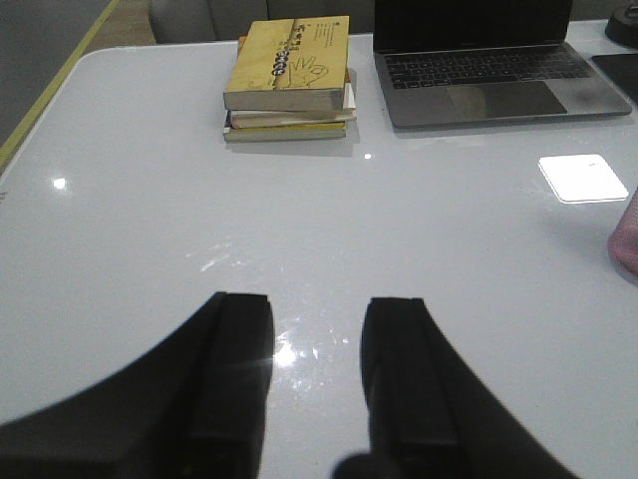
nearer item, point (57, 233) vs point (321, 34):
point (57, 233)
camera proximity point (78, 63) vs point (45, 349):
point (45, 349)
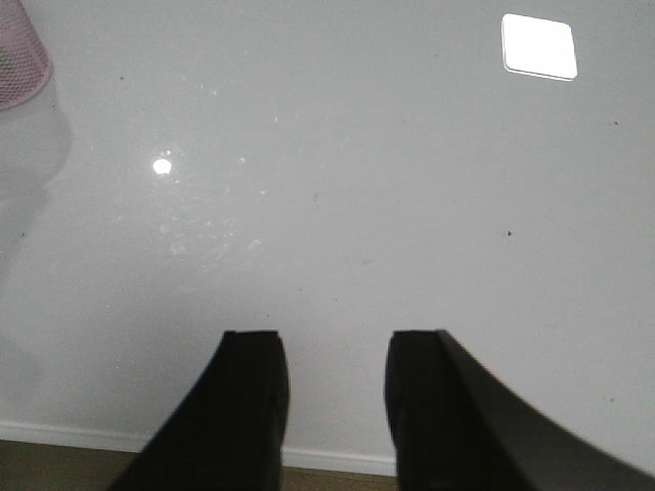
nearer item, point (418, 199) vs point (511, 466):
point (511, 466)
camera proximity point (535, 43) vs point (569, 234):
point (569, 234)
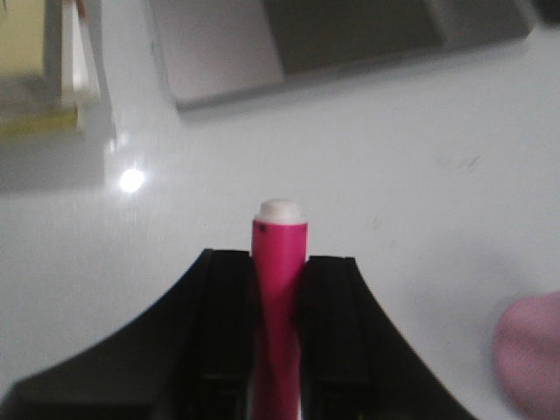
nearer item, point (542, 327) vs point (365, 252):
point (542, 327)
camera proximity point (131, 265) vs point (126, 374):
point (126, 374)
